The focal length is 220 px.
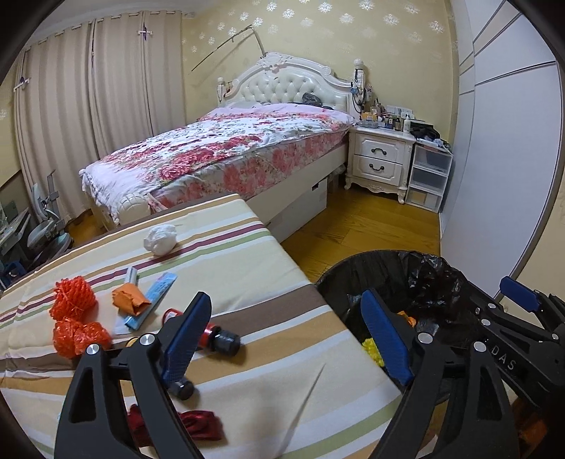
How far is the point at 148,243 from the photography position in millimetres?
247

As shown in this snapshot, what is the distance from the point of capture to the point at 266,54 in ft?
5.726

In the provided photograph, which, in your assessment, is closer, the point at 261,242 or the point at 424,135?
the point at 261,242

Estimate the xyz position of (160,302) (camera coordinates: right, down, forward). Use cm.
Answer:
(-13.5, 7.0, 19.8)

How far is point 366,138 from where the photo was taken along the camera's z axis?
1471 millimetres

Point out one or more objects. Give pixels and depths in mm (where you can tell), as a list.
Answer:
- dark bottle (219, 339): 149 mm
- closed curtains (81, 117)
- striped cover (247, 268): 235 mm

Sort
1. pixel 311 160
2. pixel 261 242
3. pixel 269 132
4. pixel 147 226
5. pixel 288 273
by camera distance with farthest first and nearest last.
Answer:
pixel 311 160
pixel 269 132
pixel 147 226
pixel 261 242
pixel 288 273

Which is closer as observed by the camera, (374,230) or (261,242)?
(261,242)

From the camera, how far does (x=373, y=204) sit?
5.248ft

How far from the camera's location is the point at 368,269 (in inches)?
13.34

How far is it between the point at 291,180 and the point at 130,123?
242.1cm

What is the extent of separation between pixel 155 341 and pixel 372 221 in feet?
4.940

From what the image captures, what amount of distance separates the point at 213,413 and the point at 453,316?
0.359 metres

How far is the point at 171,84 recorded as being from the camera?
6.988ft

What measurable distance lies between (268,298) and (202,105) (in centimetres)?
338.3

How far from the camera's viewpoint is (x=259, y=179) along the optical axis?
34.19 inches

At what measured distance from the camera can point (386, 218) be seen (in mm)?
1431

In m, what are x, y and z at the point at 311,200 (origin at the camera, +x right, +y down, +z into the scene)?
(0.164, -0.236, 1.363)
